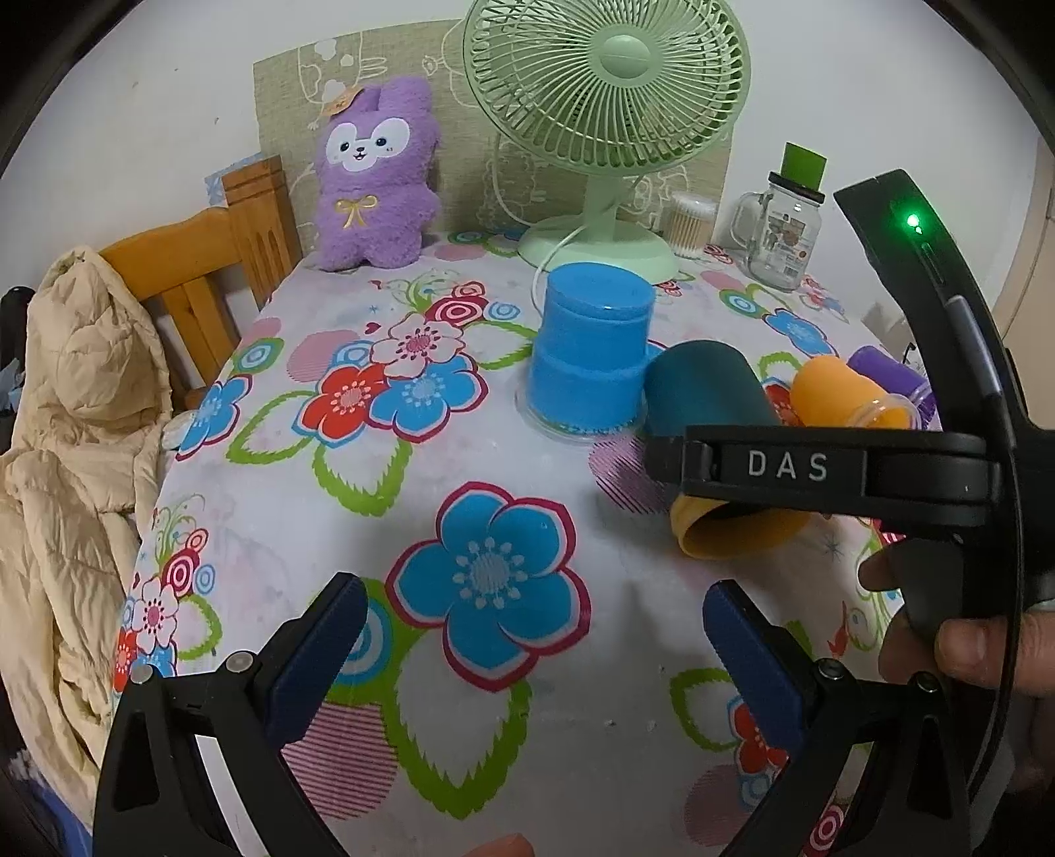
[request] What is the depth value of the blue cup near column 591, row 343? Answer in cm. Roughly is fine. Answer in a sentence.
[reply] It's about 18 cm away.
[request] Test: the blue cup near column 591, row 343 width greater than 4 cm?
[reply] yes
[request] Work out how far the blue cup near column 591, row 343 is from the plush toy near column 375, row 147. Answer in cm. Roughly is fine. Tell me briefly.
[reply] 33 cm
